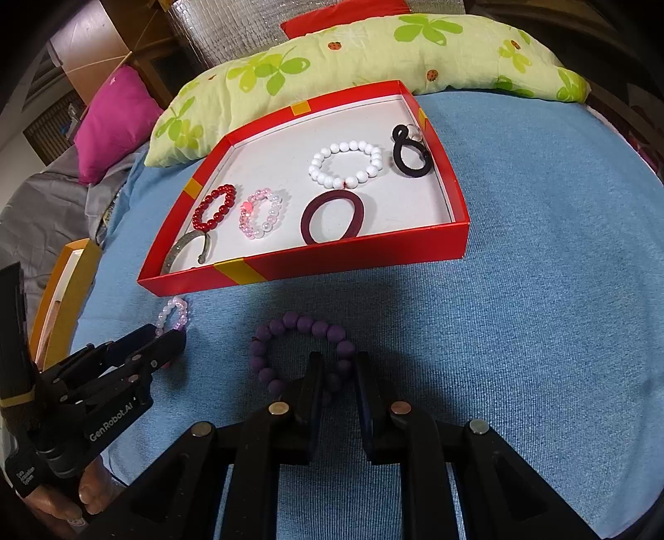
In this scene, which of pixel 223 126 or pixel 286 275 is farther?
pixel 223 126

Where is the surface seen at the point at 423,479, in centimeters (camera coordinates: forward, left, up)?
(4.7, -2.1, -4.5)

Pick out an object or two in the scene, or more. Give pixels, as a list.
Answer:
- purple bracelet (301,347)

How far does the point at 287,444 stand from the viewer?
6.5 cm

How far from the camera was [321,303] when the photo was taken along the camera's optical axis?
14.7 centimetres

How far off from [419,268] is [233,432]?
4.78 inches

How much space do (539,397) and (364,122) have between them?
11.32 inches

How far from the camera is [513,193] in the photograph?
14.3 centimetres

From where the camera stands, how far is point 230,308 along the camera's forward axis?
6.63 inches

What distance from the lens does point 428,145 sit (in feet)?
0.574

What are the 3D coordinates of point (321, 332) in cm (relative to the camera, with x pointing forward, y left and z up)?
(13.5, 0.8, -2.1)

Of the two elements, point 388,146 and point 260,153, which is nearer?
point 388,146

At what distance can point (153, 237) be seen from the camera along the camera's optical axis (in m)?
0.285

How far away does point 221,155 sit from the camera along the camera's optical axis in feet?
0.993

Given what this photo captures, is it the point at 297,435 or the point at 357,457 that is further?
the point at 357,457

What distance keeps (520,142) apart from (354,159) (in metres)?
0.171

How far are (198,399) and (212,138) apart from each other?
0.391 m

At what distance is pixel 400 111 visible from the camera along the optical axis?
0.229 meters
